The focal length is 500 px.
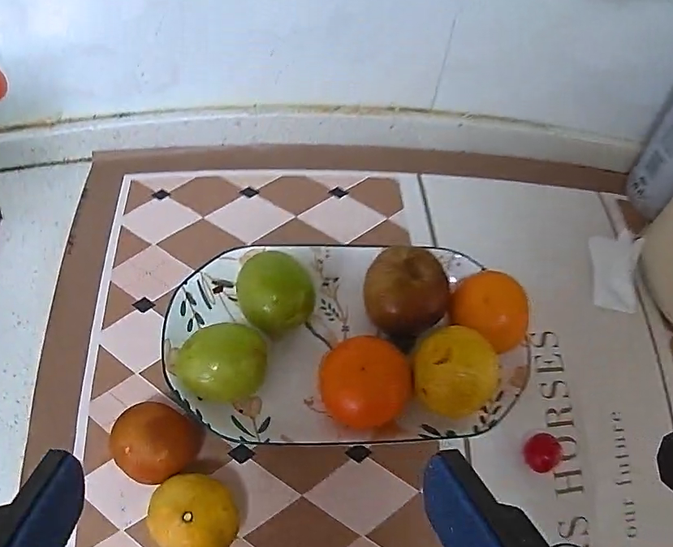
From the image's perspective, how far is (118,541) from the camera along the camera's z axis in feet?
0.914

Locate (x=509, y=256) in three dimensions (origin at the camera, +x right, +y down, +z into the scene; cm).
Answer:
(16.3, -1.8, 44.8)

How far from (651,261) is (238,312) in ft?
1.359

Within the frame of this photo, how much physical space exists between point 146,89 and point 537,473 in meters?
0.472

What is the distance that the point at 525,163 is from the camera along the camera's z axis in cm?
52.3

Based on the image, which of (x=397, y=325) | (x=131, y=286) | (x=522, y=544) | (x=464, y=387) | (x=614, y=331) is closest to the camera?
(x=522, y=544)

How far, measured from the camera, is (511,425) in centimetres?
36.0

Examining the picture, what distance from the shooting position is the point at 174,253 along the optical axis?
16.12 inches

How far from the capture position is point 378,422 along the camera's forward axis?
0.311 meters

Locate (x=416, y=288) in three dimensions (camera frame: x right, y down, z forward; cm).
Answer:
(5.6, 1.0, 34.4)

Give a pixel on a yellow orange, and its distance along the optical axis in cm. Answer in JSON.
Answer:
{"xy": [193, 515], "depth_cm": 25.0}

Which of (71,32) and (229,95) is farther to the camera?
(229,95)

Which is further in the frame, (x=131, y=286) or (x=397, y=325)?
(x=131, y=286)

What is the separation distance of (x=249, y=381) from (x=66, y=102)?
33.1cm

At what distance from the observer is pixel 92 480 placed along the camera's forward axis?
299mm

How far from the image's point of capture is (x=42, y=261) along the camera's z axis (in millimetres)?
392

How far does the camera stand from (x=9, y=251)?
0.393m

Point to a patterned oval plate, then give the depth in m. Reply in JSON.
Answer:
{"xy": [294, 397], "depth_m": 0.346}

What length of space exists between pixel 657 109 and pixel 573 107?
11.9 cm
